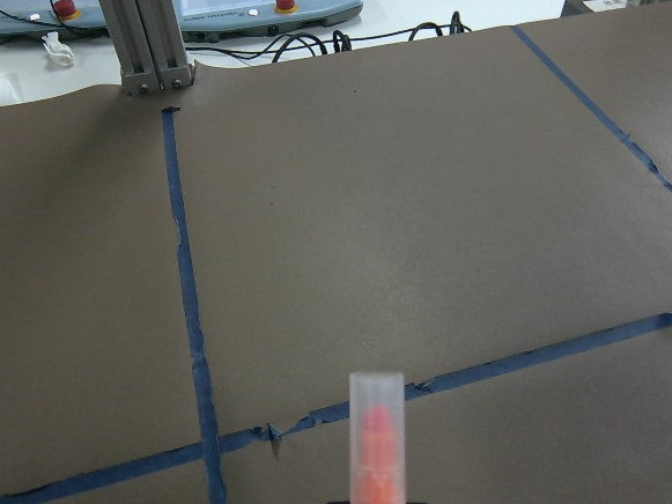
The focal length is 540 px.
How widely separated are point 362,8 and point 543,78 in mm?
426

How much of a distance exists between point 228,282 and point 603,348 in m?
0.256

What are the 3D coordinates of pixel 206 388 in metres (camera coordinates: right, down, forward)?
(-0.079, 0.084, 0.332)

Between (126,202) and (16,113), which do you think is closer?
(126,202)

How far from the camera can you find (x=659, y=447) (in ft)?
0.993

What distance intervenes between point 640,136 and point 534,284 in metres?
0.218

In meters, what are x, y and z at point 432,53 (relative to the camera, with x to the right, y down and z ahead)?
(0.105, -0.217, 0.587)

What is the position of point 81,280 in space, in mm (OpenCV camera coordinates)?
(-183, 20, 390)

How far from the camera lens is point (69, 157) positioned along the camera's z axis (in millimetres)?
481

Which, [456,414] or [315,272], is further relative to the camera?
[315,272]

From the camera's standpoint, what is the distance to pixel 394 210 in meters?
0.432

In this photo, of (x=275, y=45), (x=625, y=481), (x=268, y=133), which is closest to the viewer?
(x=625, y=481)

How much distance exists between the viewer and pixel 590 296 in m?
0.373

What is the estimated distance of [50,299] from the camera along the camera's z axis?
379 mm

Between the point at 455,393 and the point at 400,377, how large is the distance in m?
0.184

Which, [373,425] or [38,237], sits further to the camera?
[38,237]

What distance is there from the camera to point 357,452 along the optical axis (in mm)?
150

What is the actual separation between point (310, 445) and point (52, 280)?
0.741ft

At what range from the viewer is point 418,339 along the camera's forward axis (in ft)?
1.157

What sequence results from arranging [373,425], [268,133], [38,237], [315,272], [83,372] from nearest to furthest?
[373,425] < [83,372] < [315,272] < [38,237] < [268,133]

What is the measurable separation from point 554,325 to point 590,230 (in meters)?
0.100

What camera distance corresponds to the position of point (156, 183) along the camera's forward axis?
45.7 centimetres

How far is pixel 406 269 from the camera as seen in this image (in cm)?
39.1
